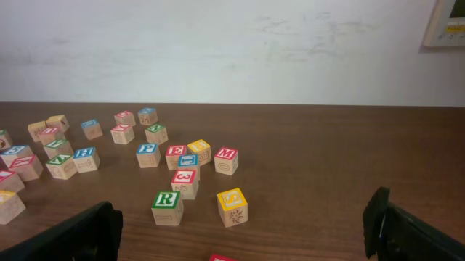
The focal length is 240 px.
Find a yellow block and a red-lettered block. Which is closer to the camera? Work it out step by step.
Yellow block: at (231, 199), depth ≈ 29.3 cm
Red-lettered block: at (26, 165), depth ≈ 38.1 cm
Depths: 29.3 < 38.1
Answer: yellow block
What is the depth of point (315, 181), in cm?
35.9
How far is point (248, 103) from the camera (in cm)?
63.4
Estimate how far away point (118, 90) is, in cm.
66.7
